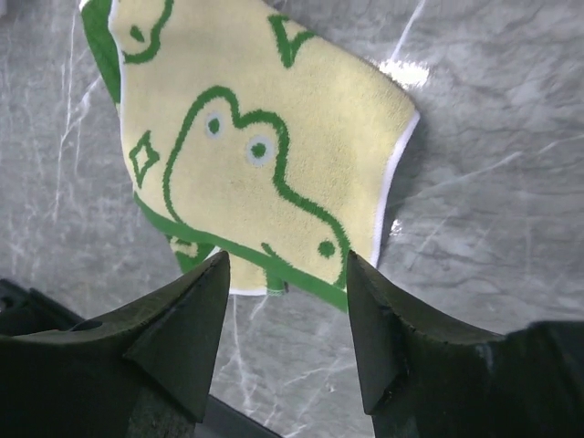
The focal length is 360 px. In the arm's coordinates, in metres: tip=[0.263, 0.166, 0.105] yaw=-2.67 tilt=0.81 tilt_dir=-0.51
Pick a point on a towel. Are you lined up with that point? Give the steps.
Towel: at (265, 137)
Where the gripper would land if lowered straight down: (360, 221)
Offset right in the image ≈ -0.068 m
Offset up in the image ≈ 0.050 m
Image right, in the arm's axes = (cos(yaw), sin(yaw)) = (cos(-2.67), sin(-2.67)) = (-0.891, -0.454)
Image up, in the arm's axes = (-sin(yaw), cos(yaw)) = (0.454, -0.891)
Move = offset right × image right + offset up × image up = -0.068 × (-0.891, -0.454) + 0.050 × (0.454, -0.891) = (0.083, -0.014) m
Goal = tip + move = (0.263, 0.166) + (0.083, -0.014) = (0.346, 0.152) m
Length of the move = √(0.083² + (-0.014)²) = 0.084 m
Lined up (within 0.02 m)? 0.084 ≥ 0.02, so no
